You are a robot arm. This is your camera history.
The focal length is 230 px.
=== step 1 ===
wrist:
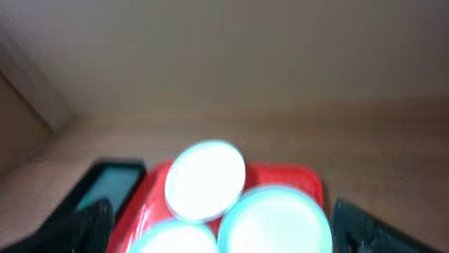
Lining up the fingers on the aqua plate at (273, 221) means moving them 91 millimetres to the right and 258 millimetres down.
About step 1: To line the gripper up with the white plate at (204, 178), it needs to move 44 millimetres to the left.
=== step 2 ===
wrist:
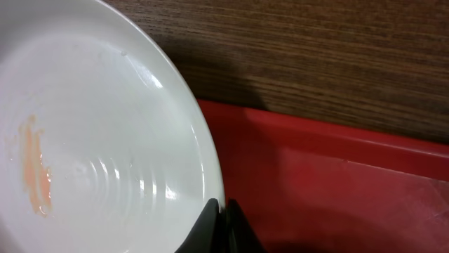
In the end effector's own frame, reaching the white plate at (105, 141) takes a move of 60 millimetres to the left, 16 millimetres up and 30 millimetres forward.
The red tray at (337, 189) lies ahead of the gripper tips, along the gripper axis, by 14 millimetres.
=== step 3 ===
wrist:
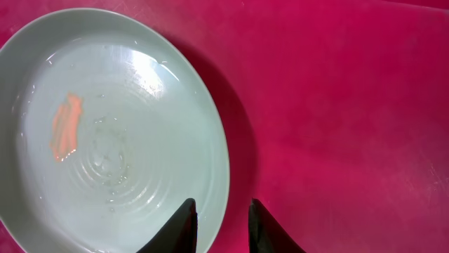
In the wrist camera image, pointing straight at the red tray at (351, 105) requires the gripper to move up.
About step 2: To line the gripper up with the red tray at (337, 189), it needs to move 55 millimetres to the right.
